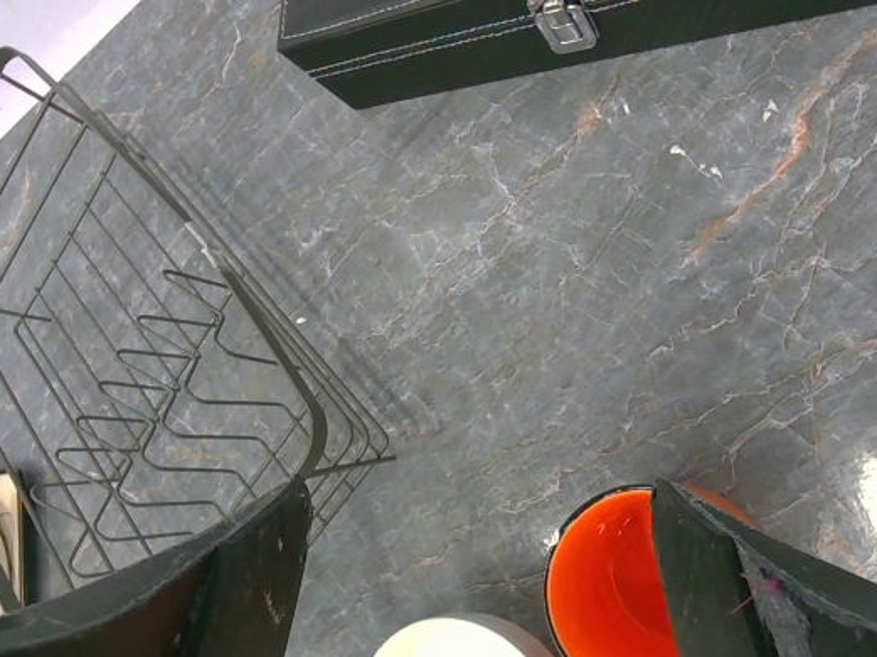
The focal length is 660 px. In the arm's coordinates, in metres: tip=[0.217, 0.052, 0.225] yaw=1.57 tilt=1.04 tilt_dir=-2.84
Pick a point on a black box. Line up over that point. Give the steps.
Black box: at (376, 51)
Spot straight below the gripper: (630, 485)
Gap right in the image ≈ -0.147 m
Gap up in the image ≈ 0.249 m
Image right, in the arm's axes = (cos(yaw), sin(yaw)) = (cos(1.57), sin(1.57)) = (0.001, 1.000)
Image up, in the arm's axes = (-sin(yaw), cos(yaw)) = (-1.000, 0.001)
Move = gap right × image right + gap up × image up = -0.147 × (0.001, 1.000) + 0.249 × (-1.000, 0.001) = (-0.249, -0.147) m
New position = tip + move = (0.217, 0.052) + (-0.249, -0.147) = (-0.032, -0.095) m
Distance to move = √((-0.249)² + (-0.147)²) = 0.289 m
Lined up already (within 0.02 m)? 0.289 ≥ 0.02, so no
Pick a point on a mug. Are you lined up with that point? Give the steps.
Mug: at (608, 614)
Spot straight below the gripper: (630, 485)
Gap right in the image ≈ -0.026 m
Gap up in the image ≈ -0.062 m
Image right, in the arm's axes = (cos(yaw), sin(yaw)) = (cos(1.57), sin(1.57)) = (0.001, 1.000)
Image up, in the arm's axes = (-sin(yaw), cos(yaw)) = (-1.000, 0.001)
Move = gap right × image right + gap up × image up = -0.026 × (0.001, 1.000) + (-0.062) × (-1.000, 0.001) = (0.062, -0.026) m
New position = tip + move = (0.217, 0.052) + (0.062, -0.026) = (0.279, 0.026) m
Distance to move = √(0.062² + (-0.026)²) = 0.067 m
Lined up (within 0.02 m)? 0.067 ≥ 0.02, so no
